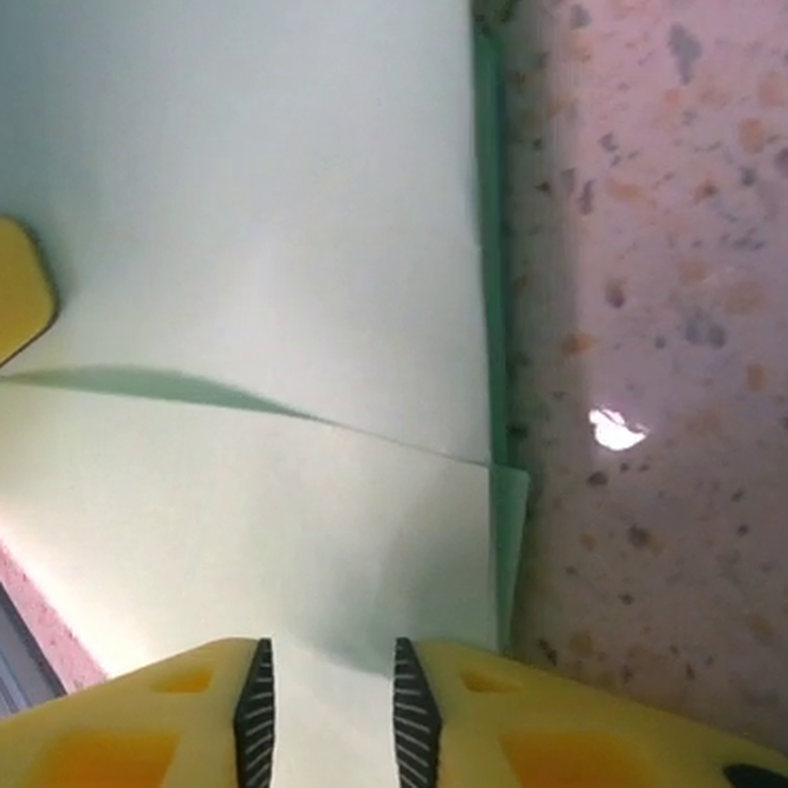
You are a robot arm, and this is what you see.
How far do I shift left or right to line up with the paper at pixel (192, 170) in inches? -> 0.7 left
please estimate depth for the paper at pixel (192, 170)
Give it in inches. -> 4.3
